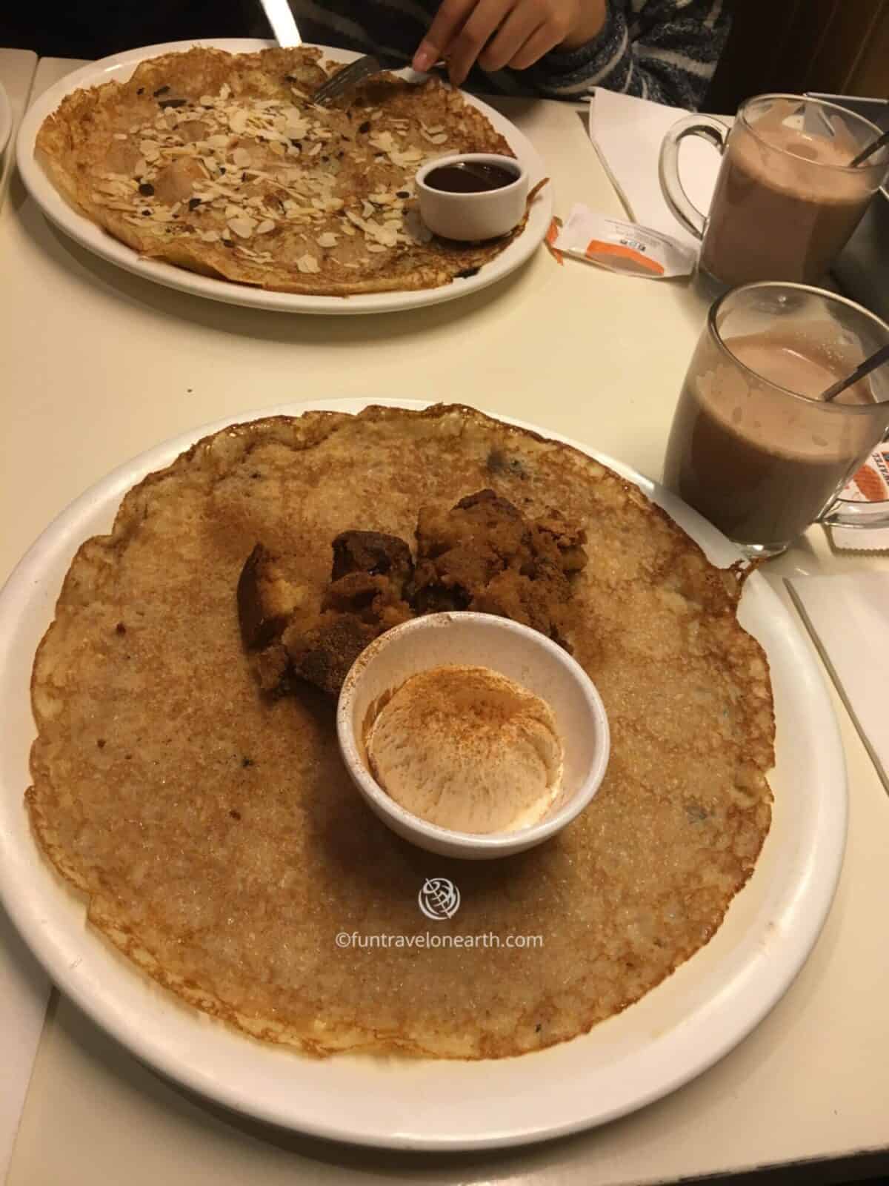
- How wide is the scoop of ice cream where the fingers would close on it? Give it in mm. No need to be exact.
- 69 millimetres
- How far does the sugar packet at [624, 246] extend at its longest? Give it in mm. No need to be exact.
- 81 millimetres
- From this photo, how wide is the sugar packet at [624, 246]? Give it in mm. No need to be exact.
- 29 millimetres
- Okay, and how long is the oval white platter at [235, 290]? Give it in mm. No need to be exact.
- 275 millimetres
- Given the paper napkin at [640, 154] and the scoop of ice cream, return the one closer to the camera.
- the scoop of ice cream
